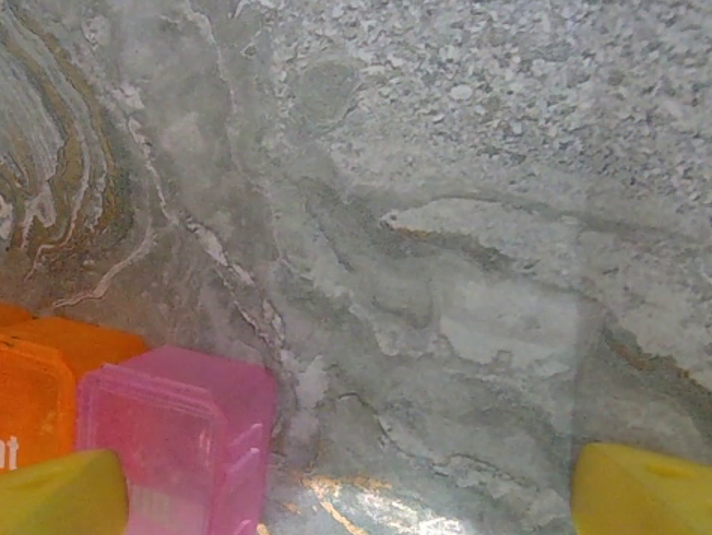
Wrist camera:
Prompt: Work out how far the surface at column 604, row 400 is from the camera's viewpoint. [m] Leave out the unit.
Response: 0.094

Prompt: For this image, determine the depth of the surface at column 338, row 33. [m] Leave out the unit.
Response: 0.099

Prompt: Depth of the surface at column 320, row 158 from the viewer? [m] Leave out the unit.
Response: 0.103

Prompt: what is distance of the surface at column 458, row 92 to the camera
[m] Leave out the unit.
Response: 0.095

Prompt: What's the depth of the surface at column 271, row 347 in this frame? [m] Leave out the unit.
Response: 0.110

Prompt: what is distance between the surface at column 271, row 347 and the surface at column 320, row 158
[m] Leave out the unit.
Response: 0.036

